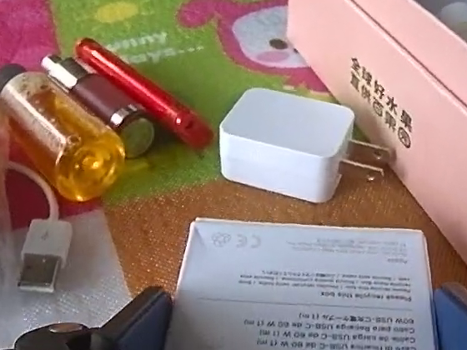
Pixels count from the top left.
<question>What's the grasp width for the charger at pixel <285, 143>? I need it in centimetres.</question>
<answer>The charger at pixel <285, 143>: about 3.8 cm.</answer>
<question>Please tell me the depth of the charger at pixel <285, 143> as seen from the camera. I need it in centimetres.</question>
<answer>It's roughly 21.6 cm from the lens.</answer>
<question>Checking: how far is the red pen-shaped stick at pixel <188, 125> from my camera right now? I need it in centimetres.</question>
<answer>23.4 cm.</answer>
